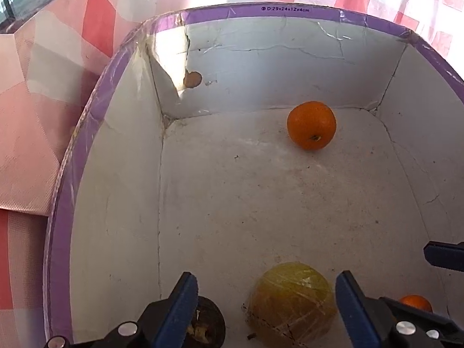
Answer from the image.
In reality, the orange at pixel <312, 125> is 4.4 centimeters wide.
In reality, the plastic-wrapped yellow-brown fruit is 5.9 centimeters wide.
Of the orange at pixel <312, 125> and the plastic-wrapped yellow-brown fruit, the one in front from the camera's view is the plastic-wrapped yellow-brown fruit.
